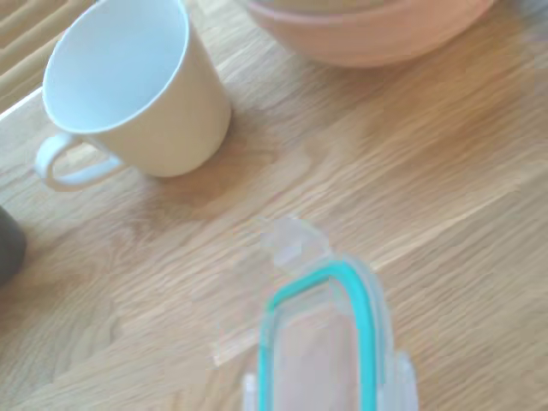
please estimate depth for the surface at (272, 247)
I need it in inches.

13 inches.

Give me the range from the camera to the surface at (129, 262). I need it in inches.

14 inches.

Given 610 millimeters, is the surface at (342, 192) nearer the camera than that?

Yes.

